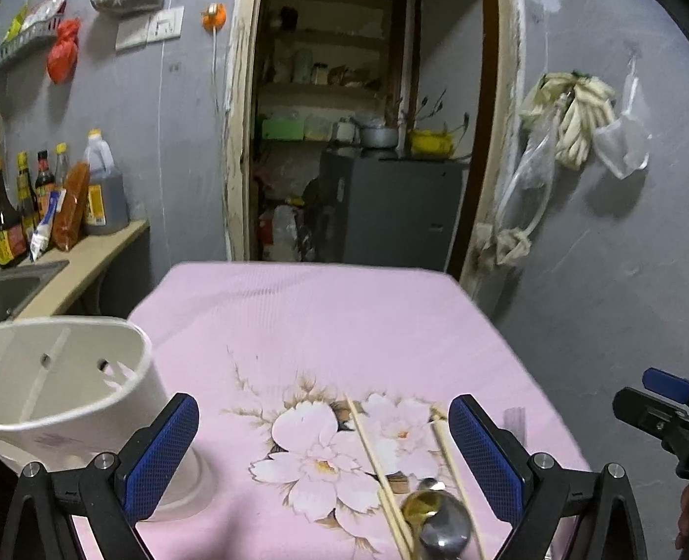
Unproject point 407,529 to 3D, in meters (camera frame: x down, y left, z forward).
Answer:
(0.156, -0.044, 0.142)

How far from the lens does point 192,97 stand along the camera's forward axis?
20.82 inches

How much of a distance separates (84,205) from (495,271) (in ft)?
3.508

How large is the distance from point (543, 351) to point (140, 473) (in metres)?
0.934

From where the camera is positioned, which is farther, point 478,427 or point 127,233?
point 127,233

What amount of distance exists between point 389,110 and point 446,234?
99.7cm

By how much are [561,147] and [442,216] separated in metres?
0.688

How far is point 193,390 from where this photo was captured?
0.752ft

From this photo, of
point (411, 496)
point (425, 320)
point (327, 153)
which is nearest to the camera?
point (411, 496)

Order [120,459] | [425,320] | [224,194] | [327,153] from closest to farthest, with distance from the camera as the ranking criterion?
1. [120,459]
2. [425,320]
3. [224,194]
4. [327,153]

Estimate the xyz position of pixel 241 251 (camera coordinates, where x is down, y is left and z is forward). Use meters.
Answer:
(-0.076, 0.262, 0.742)

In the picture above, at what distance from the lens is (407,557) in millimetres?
124

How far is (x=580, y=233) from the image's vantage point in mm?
602

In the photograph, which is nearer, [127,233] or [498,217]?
[127,233]

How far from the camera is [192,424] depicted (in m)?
0.092

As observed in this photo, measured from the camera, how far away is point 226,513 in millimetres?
144

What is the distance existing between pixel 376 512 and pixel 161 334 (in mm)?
267

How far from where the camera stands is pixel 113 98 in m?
0.463

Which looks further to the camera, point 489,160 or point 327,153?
point 327,153

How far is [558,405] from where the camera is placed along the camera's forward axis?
634 millimetres

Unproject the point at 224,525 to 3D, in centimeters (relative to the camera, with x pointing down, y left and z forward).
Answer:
(15.6, 7.5, 13.5)

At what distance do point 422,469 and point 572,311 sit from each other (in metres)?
0.701

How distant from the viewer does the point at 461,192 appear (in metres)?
1.197
